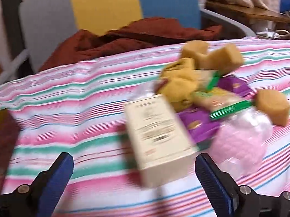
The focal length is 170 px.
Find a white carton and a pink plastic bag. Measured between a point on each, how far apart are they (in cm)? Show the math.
White carton: at (156, 137), depth: about 15.9 cm
Pink plastic bag: at (242, 139), depth: about 15.2 cm
Gap across the image: about 9.5 cm
Depth gap = 15.9 - 15.2 = 0.7 cm
Total distance = sqrt(gap across the image^2 + depth gap^2) = sqrt(9.5^2 + 0.7^2) = 9.5 cm
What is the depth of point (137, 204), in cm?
15.4
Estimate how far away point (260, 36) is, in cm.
75.6
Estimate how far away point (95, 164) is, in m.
0.20
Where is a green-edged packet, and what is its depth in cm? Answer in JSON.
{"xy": [222, 104], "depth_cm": 18.9}
